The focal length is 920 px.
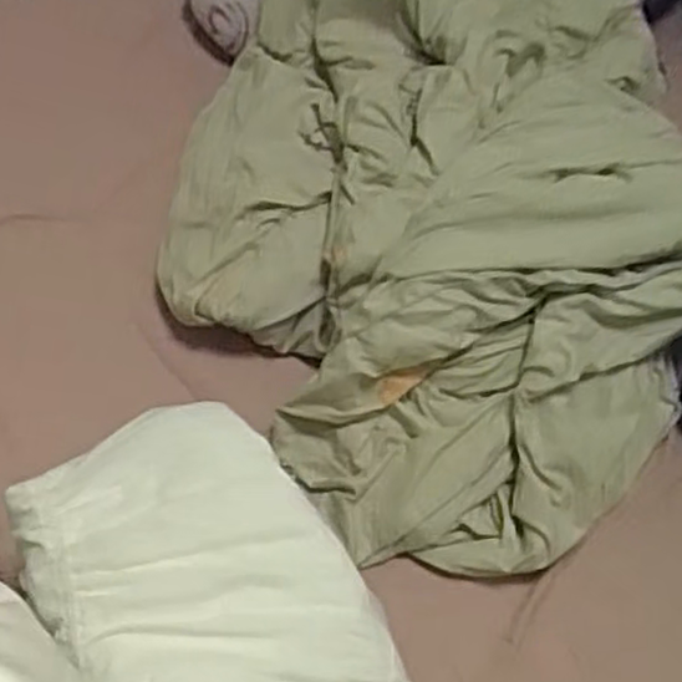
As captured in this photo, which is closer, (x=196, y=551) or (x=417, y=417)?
(x=196, y=551)

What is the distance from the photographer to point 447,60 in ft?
3.612

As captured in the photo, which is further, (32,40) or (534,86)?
(32,40)

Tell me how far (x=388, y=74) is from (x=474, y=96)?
11.7cm

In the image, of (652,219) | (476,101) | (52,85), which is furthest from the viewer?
(52,85)

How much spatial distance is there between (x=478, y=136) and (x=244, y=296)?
12.26 inches

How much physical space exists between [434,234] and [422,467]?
24.6 cm

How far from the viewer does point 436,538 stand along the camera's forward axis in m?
0.988

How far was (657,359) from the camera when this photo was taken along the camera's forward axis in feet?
3.432

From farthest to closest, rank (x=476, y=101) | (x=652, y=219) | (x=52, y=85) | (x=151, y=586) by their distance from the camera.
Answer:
1. (x=52, y=85)
2. (x=476, y=101)
3. (x=652, y=219)
4. (x=151, y=586)

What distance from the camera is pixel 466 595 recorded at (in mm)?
980

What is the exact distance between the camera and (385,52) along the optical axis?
3.695 feet

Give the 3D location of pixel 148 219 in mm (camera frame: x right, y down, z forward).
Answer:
(-246, -152, 1193)

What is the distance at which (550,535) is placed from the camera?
960mm

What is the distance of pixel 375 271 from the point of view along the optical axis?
98.9cm

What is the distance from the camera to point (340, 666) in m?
0.734

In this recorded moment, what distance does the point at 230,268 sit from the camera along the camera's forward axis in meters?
1.087

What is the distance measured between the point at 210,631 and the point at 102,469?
0.176m

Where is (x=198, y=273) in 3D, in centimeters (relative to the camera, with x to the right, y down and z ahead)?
(-17.0, -7.9, 110.5)

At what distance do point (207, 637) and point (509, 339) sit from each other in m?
0.451

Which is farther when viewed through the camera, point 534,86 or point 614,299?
point 534,86

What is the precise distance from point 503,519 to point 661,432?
21.0 centimetres

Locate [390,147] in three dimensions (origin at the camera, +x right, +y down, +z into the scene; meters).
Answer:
(0.054, -0.211, 1.056)
